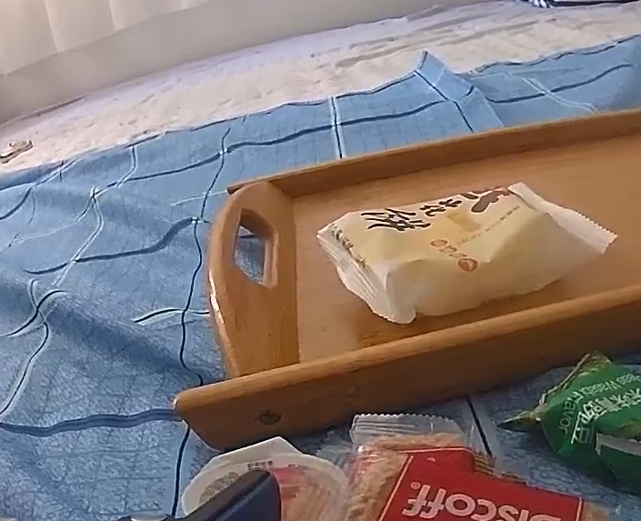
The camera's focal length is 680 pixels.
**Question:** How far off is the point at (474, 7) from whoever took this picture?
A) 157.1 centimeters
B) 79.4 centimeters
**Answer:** A

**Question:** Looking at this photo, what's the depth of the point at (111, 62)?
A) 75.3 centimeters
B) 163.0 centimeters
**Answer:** B

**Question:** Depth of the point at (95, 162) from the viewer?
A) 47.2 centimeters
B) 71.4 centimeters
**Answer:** B

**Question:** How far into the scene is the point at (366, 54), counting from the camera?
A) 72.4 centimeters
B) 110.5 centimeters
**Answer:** B

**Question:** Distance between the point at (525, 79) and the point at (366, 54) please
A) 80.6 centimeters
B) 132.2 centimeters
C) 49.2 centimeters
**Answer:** C

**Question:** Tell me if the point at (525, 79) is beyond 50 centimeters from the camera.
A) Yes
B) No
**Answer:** A

